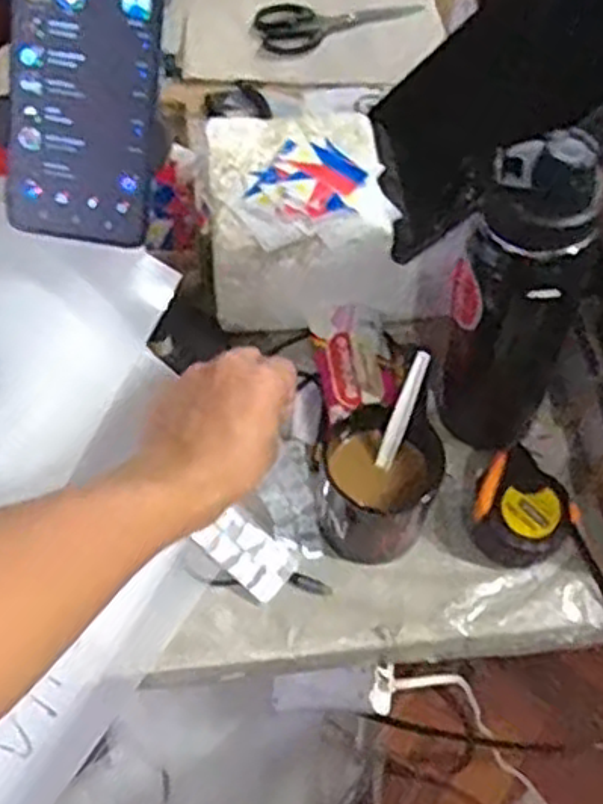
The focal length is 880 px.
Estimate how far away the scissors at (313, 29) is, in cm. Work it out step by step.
Edge pixels: (257, 10), (423, 10)
Physical size across the view ≈ 17.9 cm
Apparent size = 423 − 257 = 166 px
Distance from the camera = focal length × physical size ÷ apparent size = 880 × 17.9 ÷ 166 = 94.9 cm
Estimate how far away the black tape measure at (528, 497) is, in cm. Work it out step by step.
Edge pixels: (481, 472), (558, 549)
Physical size across the view ≈ 7.8 cm
Apparent size = √((558 − 481)² + (549 − 472)²) = 109 px
Distance from the camera = focal length × physical size ÷ apparent size = 880 × 7.8 ÷ 109 = 63.0 cm
